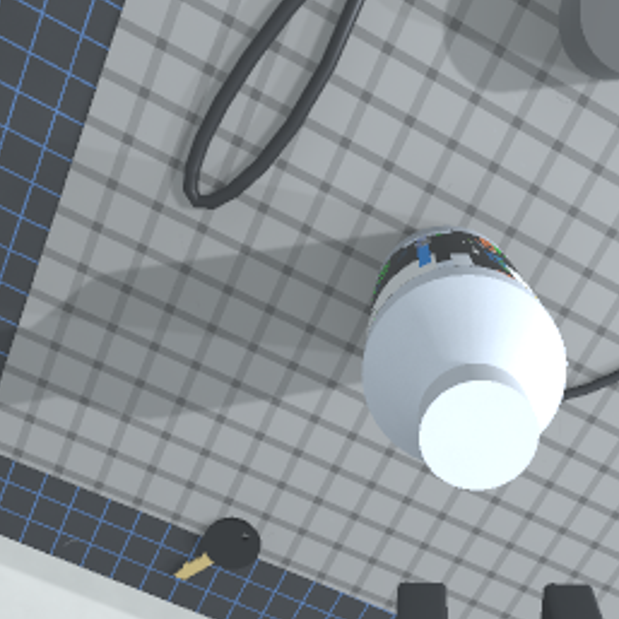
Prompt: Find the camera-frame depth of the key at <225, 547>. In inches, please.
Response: I'd estimate 13.9 inches.

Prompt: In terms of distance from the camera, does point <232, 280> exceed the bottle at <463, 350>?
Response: Yes

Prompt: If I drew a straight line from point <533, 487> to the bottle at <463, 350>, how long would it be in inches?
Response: I get 6.8 inches.

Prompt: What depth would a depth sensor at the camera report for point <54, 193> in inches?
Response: Depth: 12.8 inches.

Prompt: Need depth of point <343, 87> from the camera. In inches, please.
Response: 11.7 inches from the camera.

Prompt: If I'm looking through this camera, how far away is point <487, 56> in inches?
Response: Looks like 11.3 inches.

